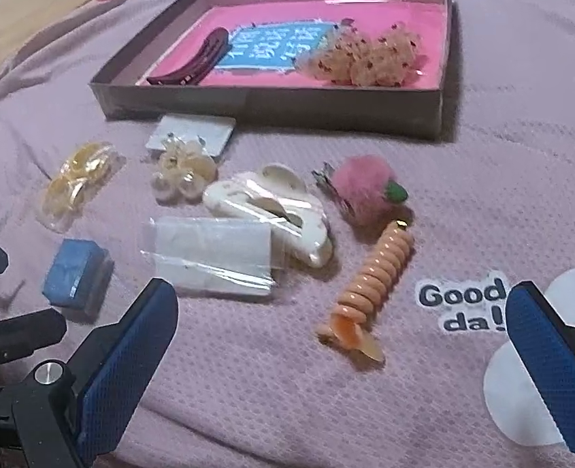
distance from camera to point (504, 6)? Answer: 0.343m.
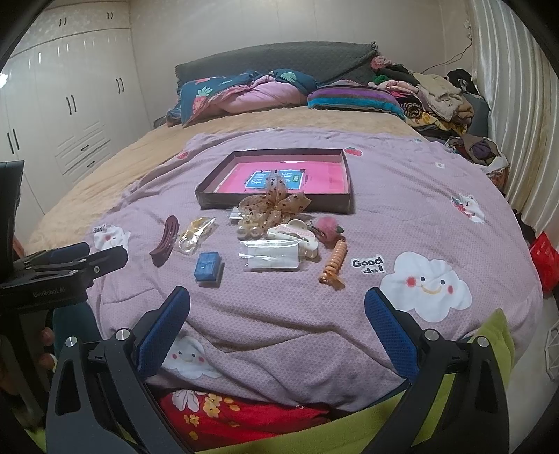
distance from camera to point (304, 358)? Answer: 0.220m.
